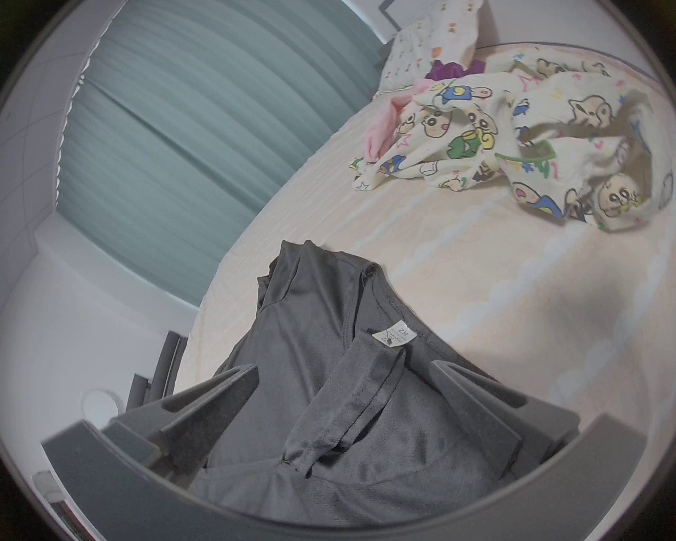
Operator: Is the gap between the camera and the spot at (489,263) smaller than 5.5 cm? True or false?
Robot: False.
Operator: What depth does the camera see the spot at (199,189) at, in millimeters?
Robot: About 1281 mm.
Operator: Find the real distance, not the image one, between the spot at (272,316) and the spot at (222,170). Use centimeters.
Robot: About 150.0 cm.
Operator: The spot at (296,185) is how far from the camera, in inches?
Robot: About 31.6 in.
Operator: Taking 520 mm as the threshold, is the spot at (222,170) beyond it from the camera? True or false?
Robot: True.
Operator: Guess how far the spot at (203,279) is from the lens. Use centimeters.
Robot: About 193.0 cm.
